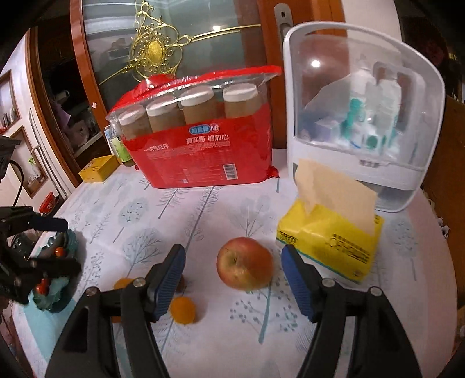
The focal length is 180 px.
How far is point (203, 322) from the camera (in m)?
0.18
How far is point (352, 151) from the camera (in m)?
0.19
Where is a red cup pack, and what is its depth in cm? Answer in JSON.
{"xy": [200, 153], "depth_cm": 29.7}
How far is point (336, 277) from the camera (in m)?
0.18
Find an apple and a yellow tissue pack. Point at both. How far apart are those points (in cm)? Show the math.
Apple: at (245, 267), depth ≈ 17.5 cm
Yellow tissue pack: at (331, 241), depth ≈ 17.5 cm
Offset in the image plane ≈ 10.2 cm
Depth offset = 17.5 − 17.5 = 0.0 cm
Straight-line distance = √(offset in the image plane² + depth offset²) = √(10.2² + 0.0²) = 10.2 cm
